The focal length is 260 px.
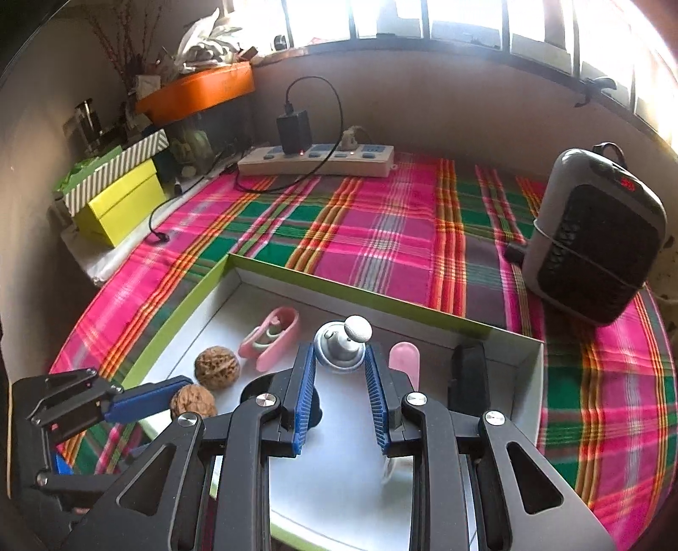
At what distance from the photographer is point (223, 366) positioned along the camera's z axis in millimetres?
147

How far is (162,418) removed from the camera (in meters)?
0.141

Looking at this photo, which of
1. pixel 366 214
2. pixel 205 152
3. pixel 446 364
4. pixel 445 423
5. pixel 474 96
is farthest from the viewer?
pixel 205 152

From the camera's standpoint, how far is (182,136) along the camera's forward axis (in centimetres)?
40.5

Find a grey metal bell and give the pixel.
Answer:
(339,346)

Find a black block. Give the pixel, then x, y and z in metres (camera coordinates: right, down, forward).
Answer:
(468,377), at (0.072, 0.051, 0.123)

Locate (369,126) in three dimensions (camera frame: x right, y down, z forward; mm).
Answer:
(62, -297, 424)

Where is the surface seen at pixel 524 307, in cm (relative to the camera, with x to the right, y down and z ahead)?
(15.7, 1.9, 17.6)

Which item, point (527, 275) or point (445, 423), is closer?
point (445, 423)

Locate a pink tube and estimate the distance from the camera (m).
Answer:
(404,360), 0.136 m

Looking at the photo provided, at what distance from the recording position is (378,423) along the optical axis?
7.8 centimetres

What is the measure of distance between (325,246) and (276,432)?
0.638 ft

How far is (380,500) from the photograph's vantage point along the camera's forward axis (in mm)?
104

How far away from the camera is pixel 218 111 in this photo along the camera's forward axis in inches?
15.84

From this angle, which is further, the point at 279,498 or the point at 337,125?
the point at 337,125

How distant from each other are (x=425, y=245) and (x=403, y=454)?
0.204m

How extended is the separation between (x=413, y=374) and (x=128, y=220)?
476mm

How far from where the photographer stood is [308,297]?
0.627 ft

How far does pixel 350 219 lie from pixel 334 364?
19.2cm

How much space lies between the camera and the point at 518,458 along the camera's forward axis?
4.8 cm
